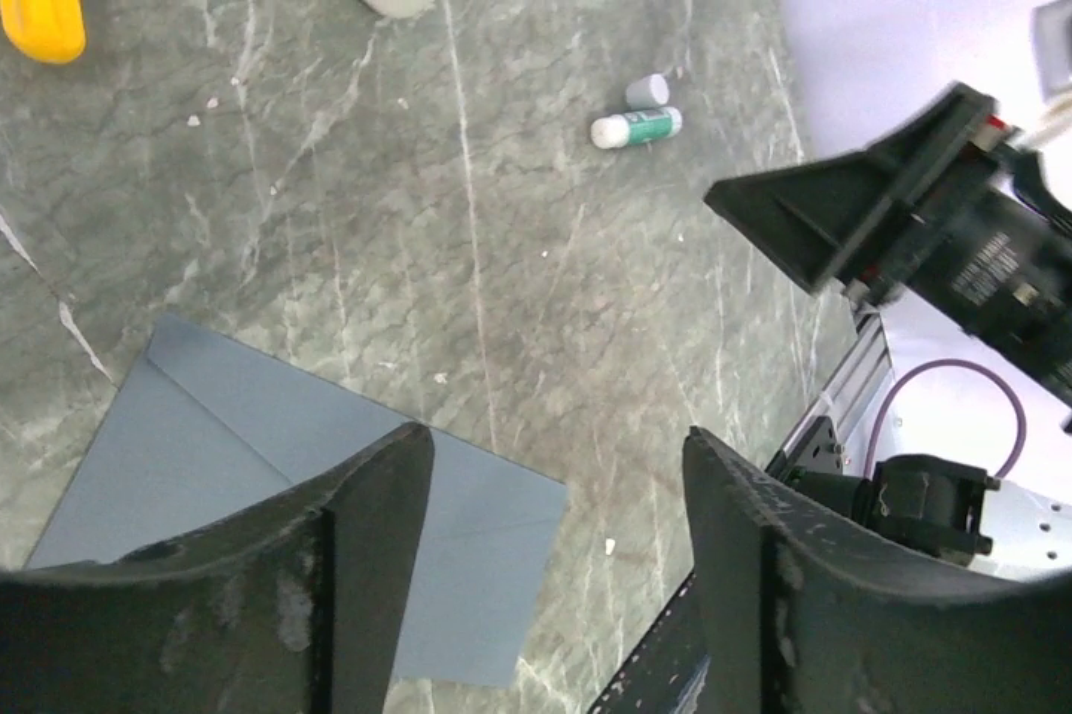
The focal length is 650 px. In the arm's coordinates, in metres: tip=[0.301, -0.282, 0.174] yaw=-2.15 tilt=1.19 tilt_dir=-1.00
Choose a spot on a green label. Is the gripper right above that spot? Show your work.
Green label: at (651, 122)
Spot straight below the gripper: (284, 435)
Gap right in the image: about 0.203 m
Gap up in the image: about 0.200 m
Image right, in the arm's axes = (cos(yaw), sin(yaw)) = (cos(-2.15), sin(-2.15)) = (-0.547, -0.837)
Image up, in the arm's axes = (-sin(yaw), cos(yaw)) = (0.837, -0.547)
Move = gap right * image right + gap up * image up = 0.203 * (-0.547, -0.837) + 0.200 * (0.837, -0.547) = (0.056, -0.279) m
New position = tip + move = (0.301, -0.282) + (0.056, -0.279) = (0.357, -0.561) m
Distance to move = sqrt(0.056^2 + (-0.279)^2) = 0.285 m
Lined up (within 0.02 m)? 0.285 >= 0.02, so no
